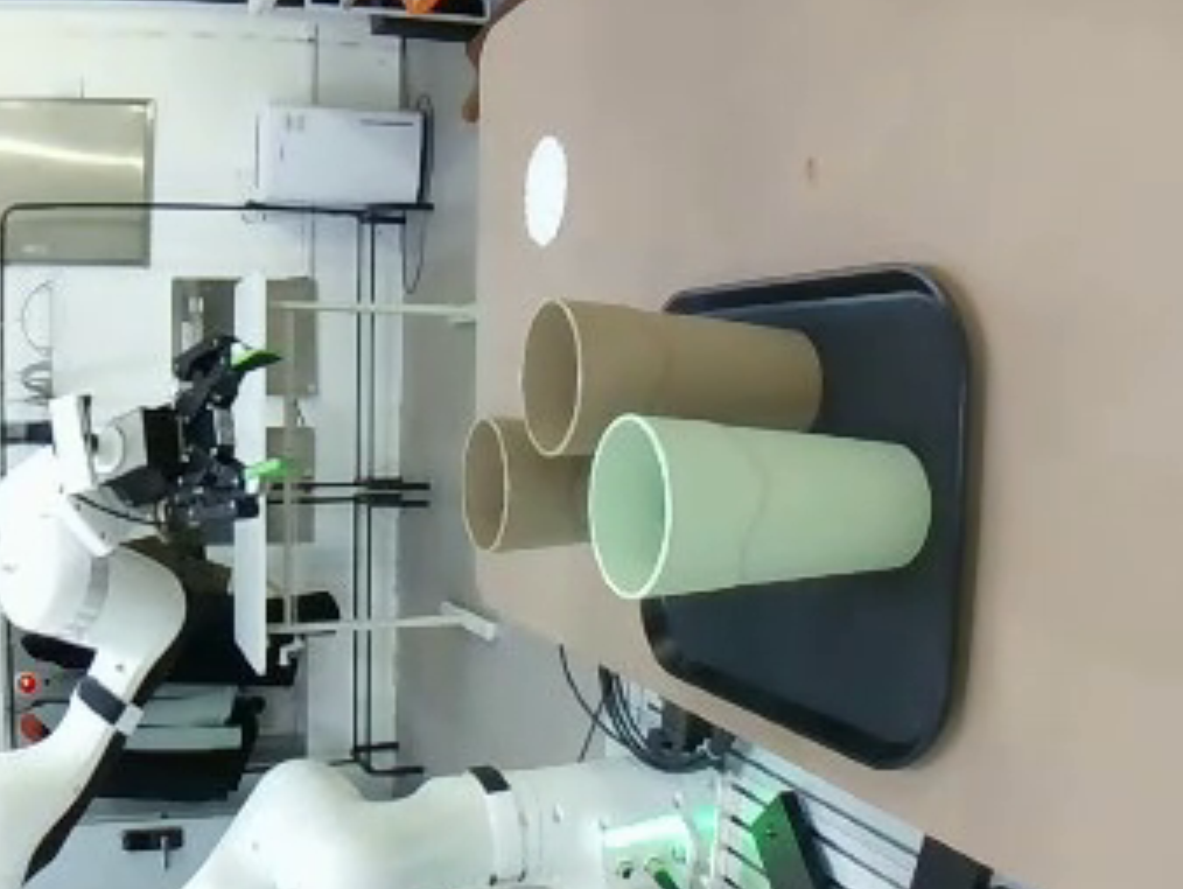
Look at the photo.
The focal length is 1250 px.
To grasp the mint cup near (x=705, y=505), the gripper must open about 72 mm.
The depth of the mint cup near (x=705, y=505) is 551 mm.
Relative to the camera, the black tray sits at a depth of 681 mm.
